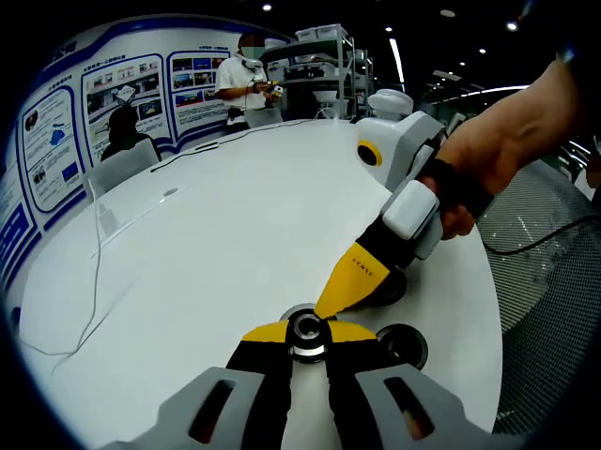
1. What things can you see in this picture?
There is a white table with round ring-shaped parts and a cable on it, yellow-tipped grippers, a hand, people, a chair, shelves and wall posters.
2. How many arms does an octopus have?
Eight arms
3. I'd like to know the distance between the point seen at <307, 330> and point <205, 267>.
5 inches
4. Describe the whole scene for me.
A gripper with yellow tips is at a round metallic part on a white table, while a hand at the right holds another yellow-tipped device near it. Dark round parts lie close by. In the background there are people, shelves with containers and a wall covered in posters.
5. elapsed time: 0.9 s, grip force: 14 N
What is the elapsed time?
The elapsed time is 0.9 s.
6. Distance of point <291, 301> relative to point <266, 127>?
52 inches
